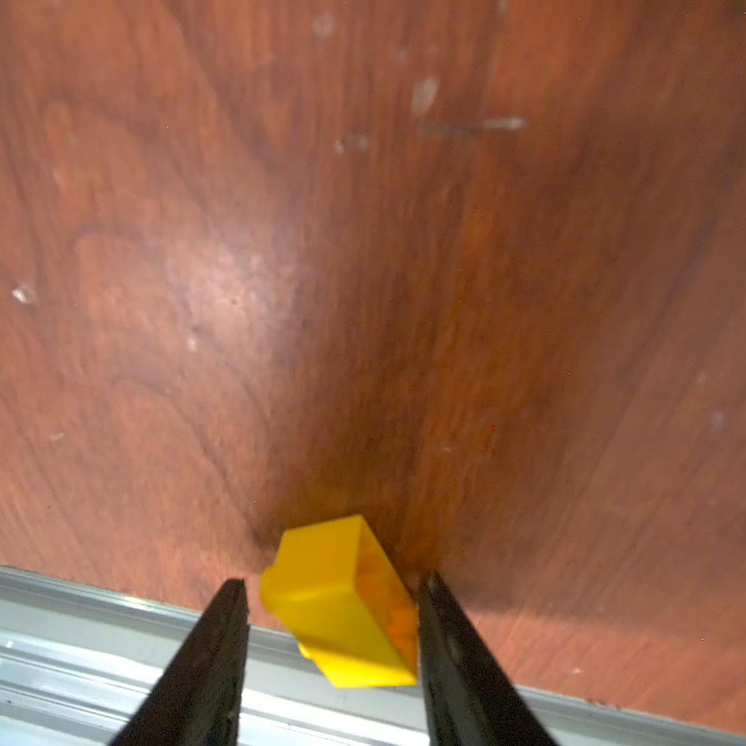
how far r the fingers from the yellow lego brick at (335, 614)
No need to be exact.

Roughly 2 cm

